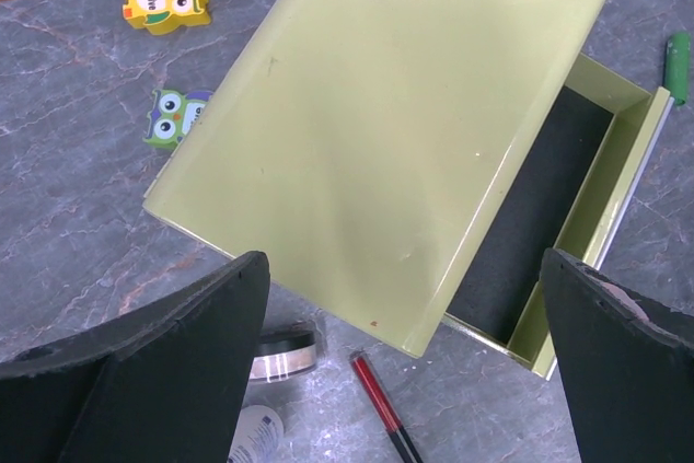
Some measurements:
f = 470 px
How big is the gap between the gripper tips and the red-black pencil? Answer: Approx. 11.0 in
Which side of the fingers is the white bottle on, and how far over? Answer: 4.2 in to the left
